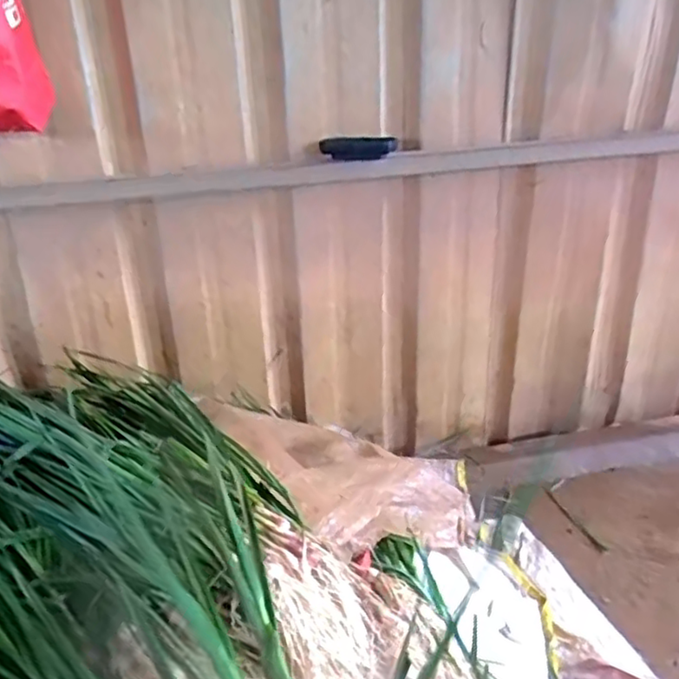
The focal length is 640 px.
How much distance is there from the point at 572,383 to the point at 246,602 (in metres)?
1.074

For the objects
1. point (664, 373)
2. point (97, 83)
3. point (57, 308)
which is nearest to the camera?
point (97, 83)

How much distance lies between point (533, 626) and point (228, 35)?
90.0cm

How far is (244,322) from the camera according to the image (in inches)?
42.74

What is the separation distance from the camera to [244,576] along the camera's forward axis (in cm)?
46.6

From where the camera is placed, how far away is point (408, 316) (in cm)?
114.4

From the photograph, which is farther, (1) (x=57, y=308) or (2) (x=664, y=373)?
(2) (x=664, y=373)

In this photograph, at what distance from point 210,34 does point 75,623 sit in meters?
0.760

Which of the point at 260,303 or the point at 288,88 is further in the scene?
the point at 260,303

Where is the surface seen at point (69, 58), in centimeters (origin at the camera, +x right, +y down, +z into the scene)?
(-36.7, -38.2, 87.6)

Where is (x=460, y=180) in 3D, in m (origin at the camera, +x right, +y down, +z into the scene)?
(0.192, -0.250, 1.016)

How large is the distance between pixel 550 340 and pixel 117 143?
888 mm

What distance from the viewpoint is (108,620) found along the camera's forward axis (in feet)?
1.545

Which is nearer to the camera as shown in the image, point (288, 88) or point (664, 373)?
point (288, 88)

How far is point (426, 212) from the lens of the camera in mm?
1044

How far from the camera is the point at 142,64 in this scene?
0.887 meters

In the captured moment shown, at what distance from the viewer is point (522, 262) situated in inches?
47.45

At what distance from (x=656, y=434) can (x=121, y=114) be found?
1.151 metres

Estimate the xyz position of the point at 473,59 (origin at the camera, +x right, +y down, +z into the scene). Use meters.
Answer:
(0.205, -0.430, 0.989)

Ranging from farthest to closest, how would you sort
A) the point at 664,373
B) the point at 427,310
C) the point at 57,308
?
the point at 664,373 → the point at 427,310 → the point at 57,308

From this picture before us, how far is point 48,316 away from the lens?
98.1 cm

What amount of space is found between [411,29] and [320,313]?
46.5 centimetres

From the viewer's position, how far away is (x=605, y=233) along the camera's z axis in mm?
1209
